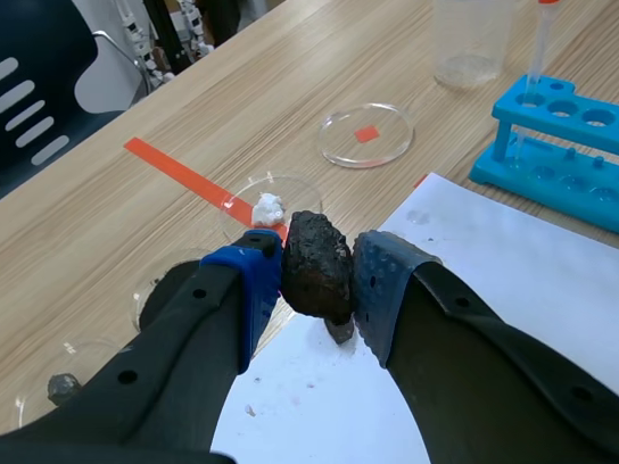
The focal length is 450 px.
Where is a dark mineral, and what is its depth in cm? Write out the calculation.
Position in the image: (318, 264)
Edges: (282, 269), (352, 269)
Span in the image = 352 - 282 = 70 px
True span ≈ 2.0 cm
Depth = focal length · true span / span in the image = 450 · 2.0 / 70 = 12.9 cm
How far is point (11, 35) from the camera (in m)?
0.922
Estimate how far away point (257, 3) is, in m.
2.135
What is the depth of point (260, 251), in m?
0.122
